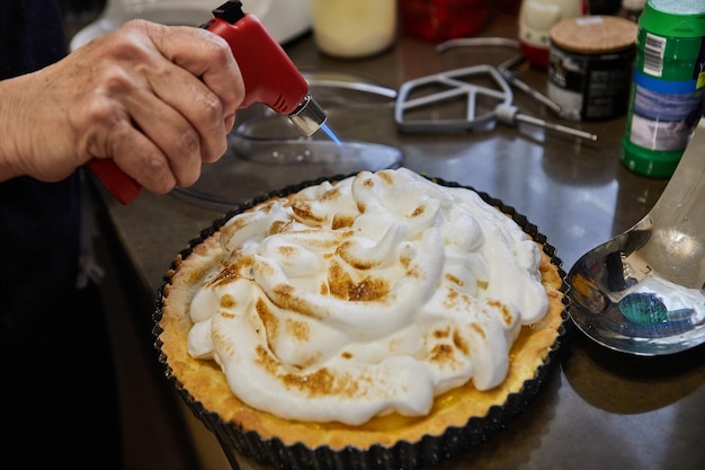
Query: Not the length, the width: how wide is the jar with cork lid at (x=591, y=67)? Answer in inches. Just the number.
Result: 3.5
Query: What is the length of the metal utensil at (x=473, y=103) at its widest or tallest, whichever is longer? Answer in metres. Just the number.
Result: 0.187
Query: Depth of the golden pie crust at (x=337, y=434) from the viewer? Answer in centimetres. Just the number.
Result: 68.9
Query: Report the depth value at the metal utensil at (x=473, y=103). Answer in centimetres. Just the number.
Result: 105.8
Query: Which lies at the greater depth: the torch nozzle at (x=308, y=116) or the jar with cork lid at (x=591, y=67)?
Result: jar with cork lid
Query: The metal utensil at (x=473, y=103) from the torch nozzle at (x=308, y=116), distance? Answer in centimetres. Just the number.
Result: 28.3
